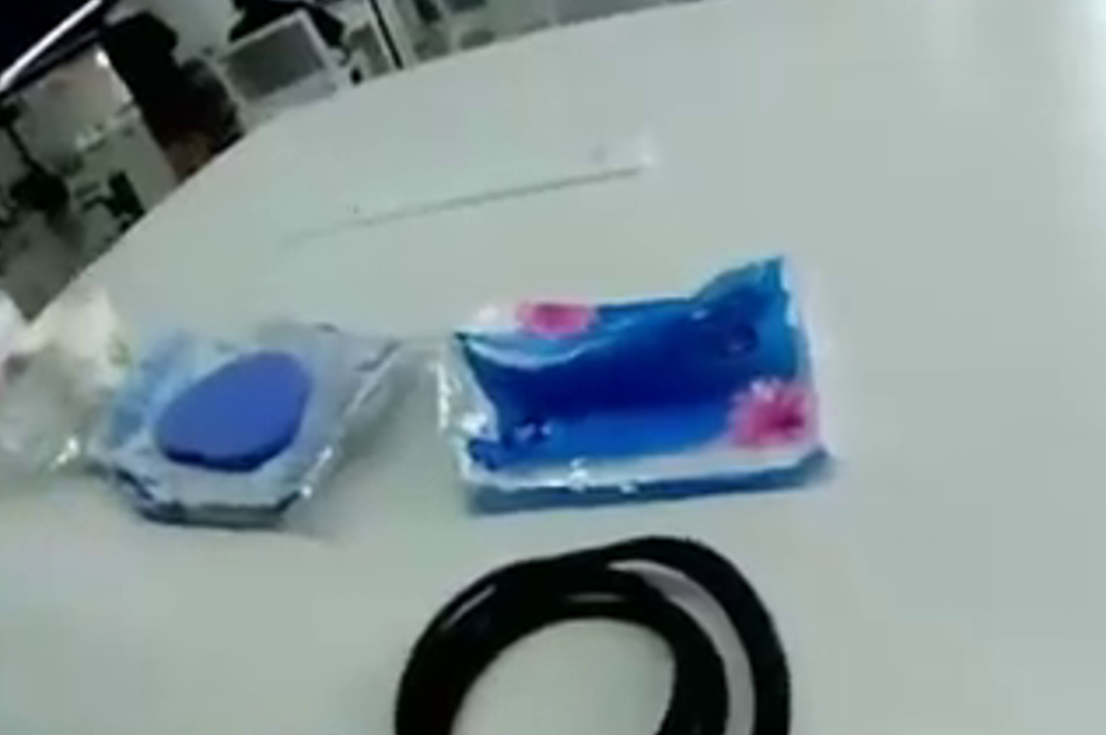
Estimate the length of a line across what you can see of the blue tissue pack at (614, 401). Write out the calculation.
Real size: about 13.4 cm
Edges: (447, 432), (809, 367)
Apparent size = sqrt((809 - 447)^2 + (432 - 367)^2) = 368 px
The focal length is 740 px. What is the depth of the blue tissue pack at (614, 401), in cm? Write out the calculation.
Distance = focal length * real size / apparent size = 740 * 13.4 / 368 = 26.9 cm
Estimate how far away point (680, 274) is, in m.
0.341
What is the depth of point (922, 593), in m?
0.185
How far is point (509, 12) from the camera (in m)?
1.243
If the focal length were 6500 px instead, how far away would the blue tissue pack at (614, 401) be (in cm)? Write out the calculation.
Distance = focal length * real size / apparent size = 6500 * 13.4 / 368 = 236.7 cm
